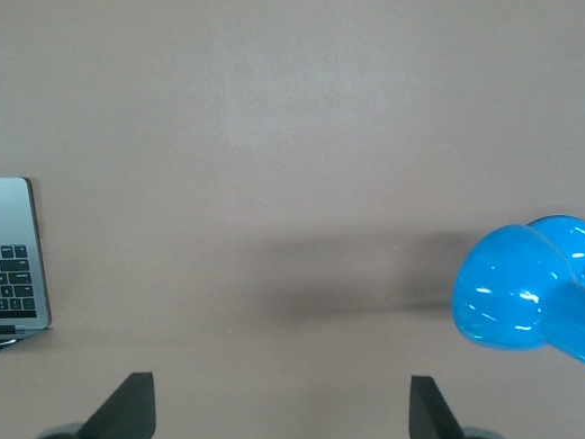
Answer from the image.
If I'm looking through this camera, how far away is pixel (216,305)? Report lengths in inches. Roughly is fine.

24 in.

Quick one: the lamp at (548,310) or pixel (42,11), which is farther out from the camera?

Pixel (42,11).

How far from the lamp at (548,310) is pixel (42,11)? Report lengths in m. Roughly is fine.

0.66 m.

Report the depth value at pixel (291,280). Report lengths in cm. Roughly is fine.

60 cm.

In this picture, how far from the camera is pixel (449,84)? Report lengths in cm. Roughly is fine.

54 cm.

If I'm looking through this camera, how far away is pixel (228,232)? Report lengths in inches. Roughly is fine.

23 in.

